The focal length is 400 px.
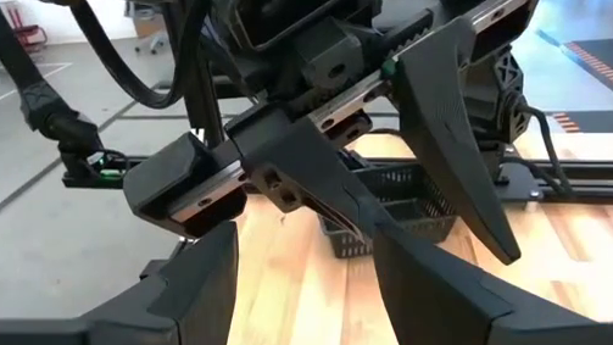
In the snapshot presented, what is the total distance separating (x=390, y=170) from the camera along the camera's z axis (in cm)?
54.1

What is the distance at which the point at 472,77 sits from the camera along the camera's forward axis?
1.467 feet

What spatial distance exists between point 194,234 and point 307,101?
78 millimetres

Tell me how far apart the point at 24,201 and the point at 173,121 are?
1154 millimetres

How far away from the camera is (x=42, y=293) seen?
5.049ft

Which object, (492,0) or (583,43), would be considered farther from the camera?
(583,43)

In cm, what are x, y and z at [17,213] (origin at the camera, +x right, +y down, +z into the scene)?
(-157.4, 22.7, 202.6)

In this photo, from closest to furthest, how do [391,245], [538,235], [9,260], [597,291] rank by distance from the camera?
1. [391,245]
2. [597,291]
3. [538,235]
4. [9,260]

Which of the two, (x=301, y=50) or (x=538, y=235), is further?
(x=538, y=235)

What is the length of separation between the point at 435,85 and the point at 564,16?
16.860ft

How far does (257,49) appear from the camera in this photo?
0.144m

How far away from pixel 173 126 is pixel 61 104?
7.888ft

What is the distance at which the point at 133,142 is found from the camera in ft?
8.837

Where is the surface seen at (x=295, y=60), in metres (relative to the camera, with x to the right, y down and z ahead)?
(-0.004, -0.042, 0.147)

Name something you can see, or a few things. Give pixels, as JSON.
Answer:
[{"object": "black mesh basket", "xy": [428, 224]}]

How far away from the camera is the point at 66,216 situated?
6.489 feet

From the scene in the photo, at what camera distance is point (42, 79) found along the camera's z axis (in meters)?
0.564

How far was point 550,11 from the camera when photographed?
4497 mm
